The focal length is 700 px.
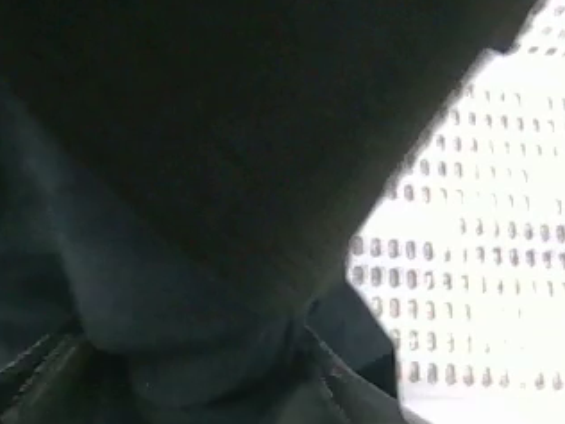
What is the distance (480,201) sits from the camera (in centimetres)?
39.1

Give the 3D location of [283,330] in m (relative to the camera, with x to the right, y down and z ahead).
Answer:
(0.000, 0.021, 0.125)

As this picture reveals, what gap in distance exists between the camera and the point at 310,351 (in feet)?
0.39

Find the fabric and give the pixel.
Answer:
(183, 133)

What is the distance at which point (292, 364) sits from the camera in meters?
0.12

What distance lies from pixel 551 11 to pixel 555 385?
197 millimetres

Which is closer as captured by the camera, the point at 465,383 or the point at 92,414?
the point at 92,414

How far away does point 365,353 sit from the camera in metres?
0.34

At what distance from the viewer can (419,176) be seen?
1.277 ft

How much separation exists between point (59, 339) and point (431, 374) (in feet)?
0.88

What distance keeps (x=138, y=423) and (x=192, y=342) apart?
2.8cm

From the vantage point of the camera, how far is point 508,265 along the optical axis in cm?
38.2

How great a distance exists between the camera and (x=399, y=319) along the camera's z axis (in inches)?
14.20

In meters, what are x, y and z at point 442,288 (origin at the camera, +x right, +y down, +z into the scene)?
(0.082, 0.040, 0.371)

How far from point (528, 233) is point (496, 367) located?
77 millimetres

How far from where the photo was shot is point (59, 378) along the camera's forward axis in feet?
0.33
